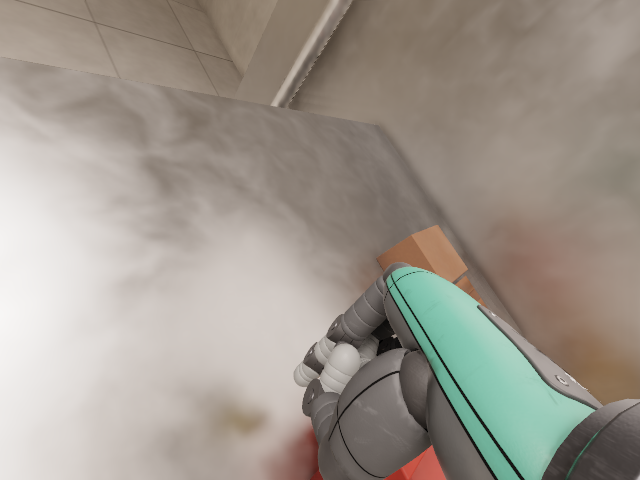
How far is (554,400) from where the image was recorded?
0.07 m

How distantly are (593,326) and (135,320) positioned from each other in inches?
27.28

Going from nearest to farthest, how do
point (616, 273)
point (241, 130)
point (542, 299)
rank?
point (241, 130) → point (616, 273) → point (542, 299)

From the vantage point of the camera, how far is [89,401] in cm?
18.2

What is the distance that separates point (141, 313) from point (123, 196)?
0.359 ft

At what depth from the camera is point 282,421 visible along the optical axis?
0.24 metres

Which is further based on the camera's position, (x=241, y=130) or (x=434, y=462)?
(x=241, y=130)

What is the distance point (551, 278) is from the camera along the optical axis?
0.54 metres

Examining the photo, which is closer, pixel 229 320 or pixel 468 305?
pixel 468 305

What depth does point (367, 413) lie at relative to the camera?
0.09m

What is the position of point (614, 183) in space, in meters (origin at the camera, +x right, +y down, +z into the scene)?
(0.468, -0.090, 0.463)

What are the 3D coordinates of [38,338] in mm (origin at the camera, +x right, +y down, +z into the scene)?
(-177, 62, 183)

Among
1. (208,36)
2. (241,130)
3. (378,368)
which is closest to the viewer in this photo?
(378,368)

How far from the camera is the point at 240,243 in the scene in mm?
307

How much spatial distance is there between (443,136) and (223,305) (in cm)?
57.4

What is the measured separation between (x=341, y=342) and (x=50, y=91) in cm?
34.5

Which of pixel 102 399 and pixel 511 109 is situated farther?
pixel 511 109

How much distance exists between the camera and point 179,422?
20.2 centimetres

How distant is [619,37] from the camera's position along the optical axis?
0.43m

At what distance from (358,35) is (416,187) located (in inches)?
15.84

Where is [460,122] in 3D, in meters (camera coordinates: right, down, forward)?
(0.287, -0.240, 0.594)

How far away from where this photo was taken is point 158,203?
0.28 m

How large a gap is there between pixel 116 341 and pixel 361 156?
0.49 meters
